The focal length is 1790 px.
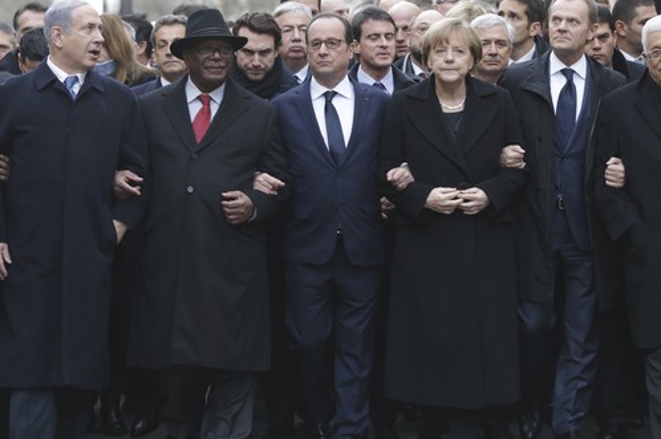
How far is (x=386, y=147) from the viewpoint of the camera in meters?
10.1

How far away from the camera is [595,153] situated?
401 inches

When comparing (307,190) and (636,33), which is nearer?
(307,190)

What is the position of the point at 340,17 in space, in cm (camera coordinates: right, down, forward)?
(6, -118, 1048)

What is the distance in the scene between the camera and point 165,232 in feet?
32.6

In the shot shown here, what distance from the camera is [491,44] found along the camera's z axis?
10.9 metres

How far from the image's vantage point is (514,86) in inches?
413

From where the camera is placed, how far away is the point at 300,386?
10491 millimetres

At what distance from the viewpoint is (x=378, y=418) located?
1066 centimetres

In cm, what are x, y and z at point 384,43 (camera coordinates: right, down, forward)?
(34, -113, 1139)

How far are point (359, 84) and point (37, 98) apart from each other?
1.94 meters

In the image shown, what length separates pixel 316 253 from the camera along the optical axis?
1020 cm

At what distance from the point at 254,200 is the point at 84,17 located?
4.51ft

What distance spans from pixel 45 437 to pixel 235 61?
2984mm

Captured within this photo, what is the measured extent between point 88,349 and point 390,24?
3172mm

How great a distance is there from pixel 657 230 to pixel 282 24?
3667 mm

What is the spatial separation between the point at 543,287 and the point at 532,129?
0.91 m

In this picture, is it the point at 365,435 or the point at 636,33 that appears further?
the point at 636,33

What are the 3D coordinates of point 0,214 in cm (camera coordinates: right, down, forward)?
(-176, -3, 958)

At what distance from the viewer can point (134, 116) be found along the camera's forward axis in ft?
32.5
